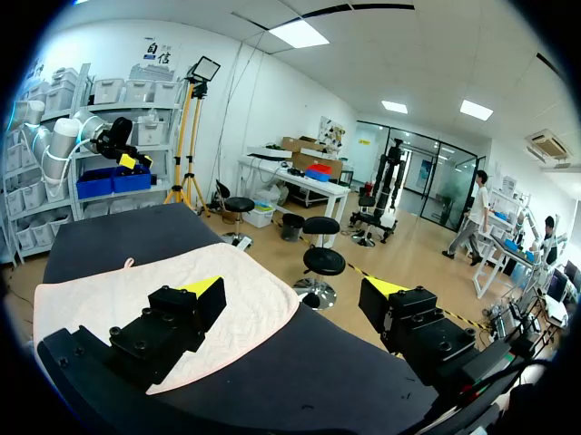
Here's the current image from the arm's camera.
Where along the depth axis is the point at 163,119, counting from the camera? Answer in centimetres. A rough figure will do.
137 centimetres
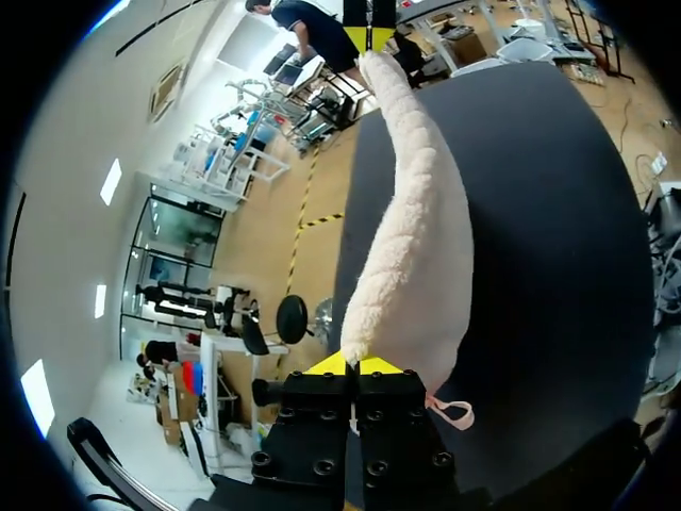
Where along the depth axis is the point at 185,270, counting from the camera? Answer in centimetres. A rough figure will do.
346 centimetres
